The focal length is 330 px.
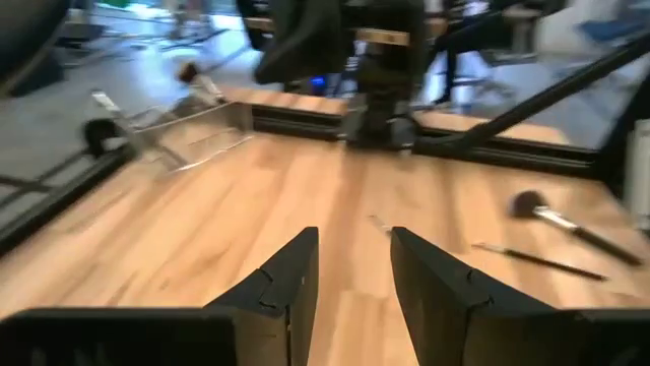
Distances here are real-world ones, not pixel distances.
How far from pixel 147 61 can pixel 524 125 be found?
379.0cm

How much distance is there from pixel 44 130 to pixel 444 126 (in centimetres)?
266.5

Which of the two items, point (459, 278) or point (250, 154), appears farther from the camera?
point (250, 154)

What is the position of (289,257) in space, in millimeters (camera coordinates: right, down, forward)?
(-9, 18, 81)

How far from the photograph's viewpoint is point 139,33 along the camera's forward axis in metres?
3.78

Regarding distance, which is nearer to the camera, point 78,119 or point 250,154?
point 250,154

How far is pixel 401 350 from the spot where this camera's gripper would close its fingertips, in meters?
0.22

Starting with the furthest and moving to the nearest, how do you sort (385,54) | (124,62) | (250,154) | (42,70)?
(124,62) → (42,70) → (250,154) → (385,54)

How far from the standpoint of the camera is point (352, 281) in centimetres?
34.4

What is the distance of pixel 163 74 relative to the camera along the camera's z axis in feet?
10.29

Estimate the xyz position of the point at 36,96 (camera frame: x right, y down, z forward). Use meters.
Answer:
(-2.331, -0.720, 2.606)

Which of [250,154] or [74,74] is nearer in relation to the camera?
[250,154]

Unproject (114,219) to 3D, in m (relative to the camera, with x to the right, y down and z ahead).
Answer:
(-0.260, 0.040, 0.399)

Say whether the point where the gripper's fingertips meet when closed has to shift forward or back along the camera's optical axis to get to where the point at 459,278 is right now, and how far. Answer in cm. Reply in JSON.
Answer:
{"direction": "back", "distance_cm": 3.9}

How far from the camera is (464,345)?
62 mm

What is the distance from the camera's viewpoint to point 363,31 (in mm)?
267

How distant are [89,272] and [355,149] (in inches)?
15.64

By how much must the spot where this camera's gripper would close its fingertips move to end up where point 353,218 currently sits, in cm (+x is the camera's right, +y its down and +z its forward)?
(2.4, 2.2, 31.3)

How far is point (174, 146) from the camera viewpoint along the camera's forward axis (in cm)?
47.1

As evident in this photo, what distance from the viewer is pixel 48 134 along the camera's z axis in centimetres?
215.2

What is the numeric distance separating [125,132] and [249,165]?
0.17 m

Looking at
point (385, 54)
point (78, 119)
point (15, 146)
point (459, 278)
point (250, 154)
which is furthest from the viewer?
point (78, 119)

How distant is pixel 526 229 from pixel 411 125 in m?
0.24

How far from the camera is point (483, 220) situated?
0.43 m

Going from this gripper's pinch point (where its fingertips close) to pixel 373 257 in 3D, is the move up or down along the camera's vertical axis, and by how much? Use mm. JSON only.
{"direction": "down", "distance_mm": 61}

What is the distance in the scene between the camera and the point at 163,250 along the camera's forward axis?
36.5 centimetres

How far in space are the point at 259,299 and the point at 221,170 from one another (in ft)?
1.50
